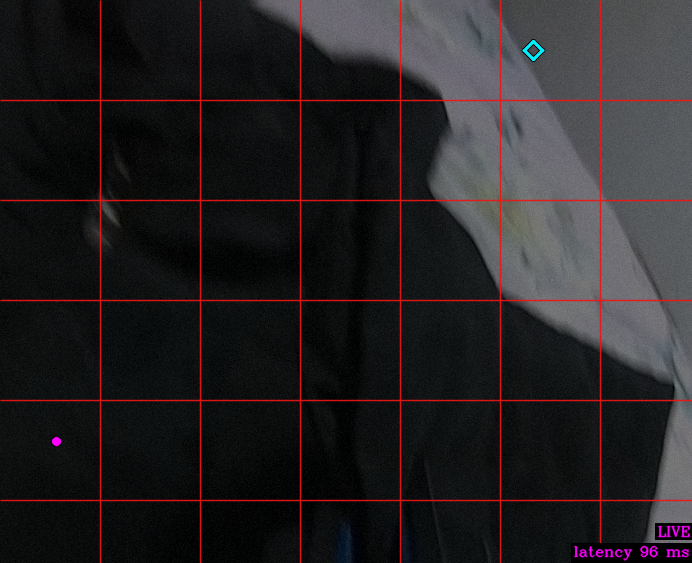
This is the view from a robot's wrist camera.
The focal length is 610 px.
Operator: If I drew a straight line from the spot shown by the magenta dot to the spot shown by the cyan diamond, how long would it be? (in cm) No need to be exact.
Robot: 195 cm.
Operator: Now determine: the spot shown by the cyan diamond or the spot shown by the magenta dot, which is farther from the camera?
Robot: The spot shown by the cyan diamond.
